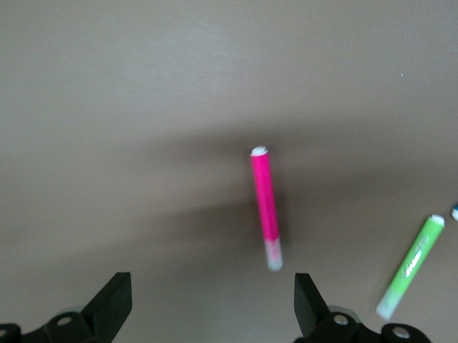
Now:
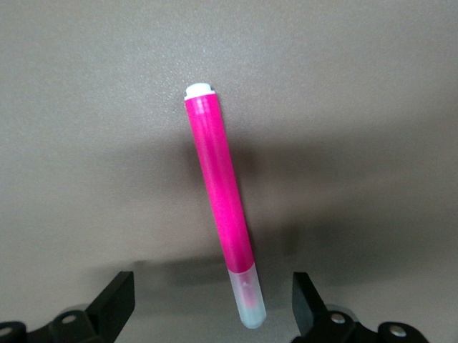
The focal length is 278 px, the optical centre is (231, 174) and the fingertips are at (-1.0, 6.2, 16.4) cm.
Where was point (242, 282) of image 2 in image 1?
[271, 247]
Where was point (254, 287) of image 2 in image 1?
[277, 250]
